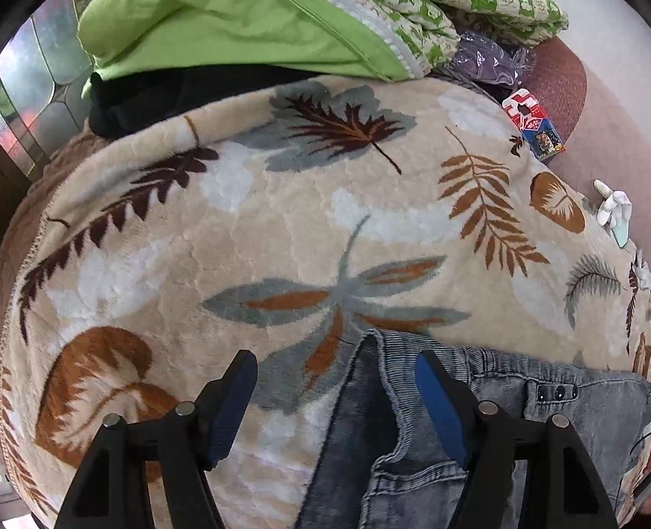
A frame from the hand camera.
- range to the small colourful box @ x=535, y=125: 28.9 centimetres
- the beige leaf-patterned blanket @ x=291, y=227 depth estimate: 18.7 centimetres
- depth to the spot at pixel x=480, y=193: 22.9 centimetres
